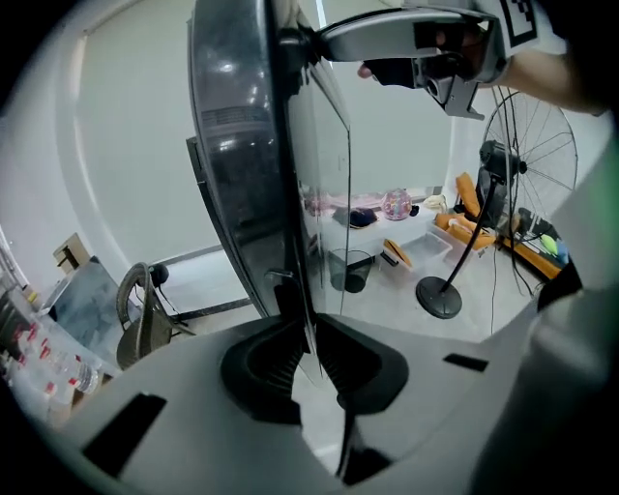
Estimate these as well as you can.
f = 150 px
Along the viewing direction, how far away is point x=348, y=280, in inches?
41.8 in.
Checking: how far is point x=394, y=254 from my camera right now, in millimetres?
970 mm from the camera.
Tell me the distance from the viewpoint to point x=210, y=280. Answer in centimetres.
Somewhere near 80.4 cm.
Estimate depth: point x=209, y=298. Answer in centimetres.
86.5 cm, roughly.
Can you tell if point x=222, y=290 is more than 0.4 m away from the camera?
yes
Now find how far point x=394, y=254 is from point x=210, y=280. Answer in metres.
About 1.263 m.
